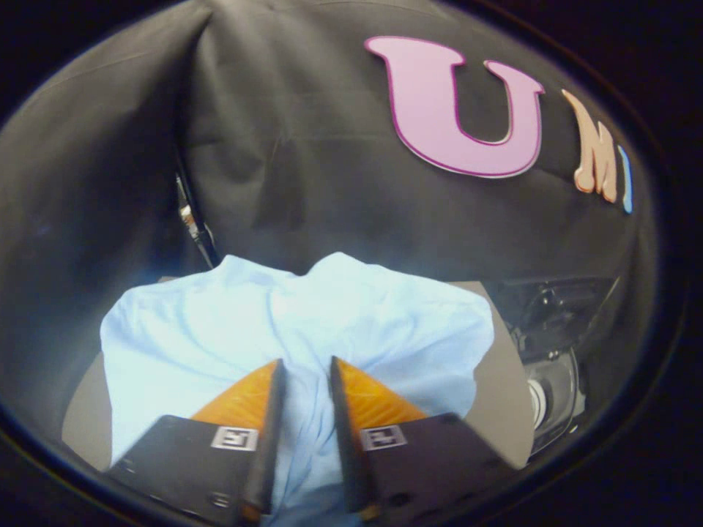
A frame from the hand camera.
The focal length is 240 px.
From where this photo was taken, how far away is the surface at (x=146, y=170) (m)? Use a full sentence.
The surface at (x=146, y=170) has a depth from the camera of 0.201 m.
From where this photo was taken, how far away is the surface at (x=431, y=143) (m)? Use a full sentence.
The surface at (x=431, y=143) has a depth from the camera of 0.310 m.
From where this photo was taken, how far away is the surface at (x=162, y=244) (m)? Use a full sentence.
The surface at (x=162, y=244) has a depth from the camera of 0.271 m.
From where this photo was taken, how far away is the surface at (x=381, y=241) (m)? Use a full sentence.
The surface at (x=381, y=241) has a depth from the camera of 0.438 m.
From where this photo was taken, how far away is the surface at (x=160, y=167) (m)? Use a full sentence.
The surface at (x=160, y=167) has a depth from the camera of 0.225 m.
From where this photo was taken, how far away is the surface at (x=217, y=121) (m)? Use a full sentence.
The surface at (x=217, y=121) has a depth from the camera of 0.247 m.
